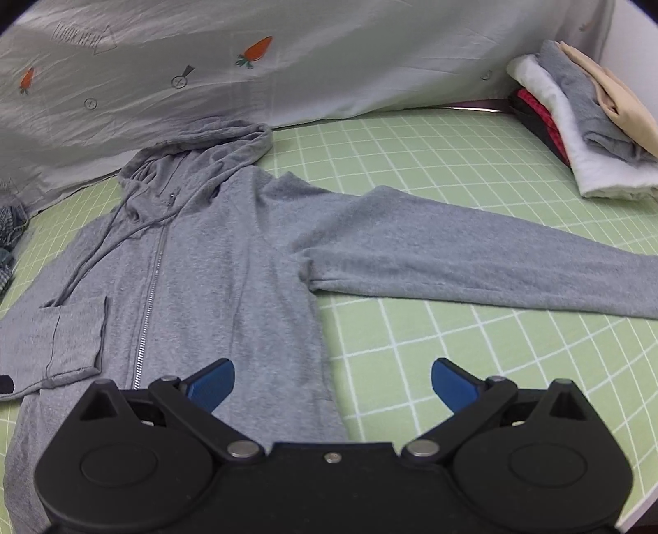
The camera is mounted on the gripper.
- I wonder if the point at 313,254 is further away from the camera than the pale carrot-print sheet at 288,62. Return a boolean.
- false
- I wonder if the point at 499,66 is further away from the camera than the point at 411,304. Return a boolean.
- true
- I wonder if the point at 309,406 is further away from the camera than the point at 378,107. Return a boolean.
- false
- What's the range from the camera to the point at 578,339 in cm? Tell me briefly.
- Its depth is about 22 cm.
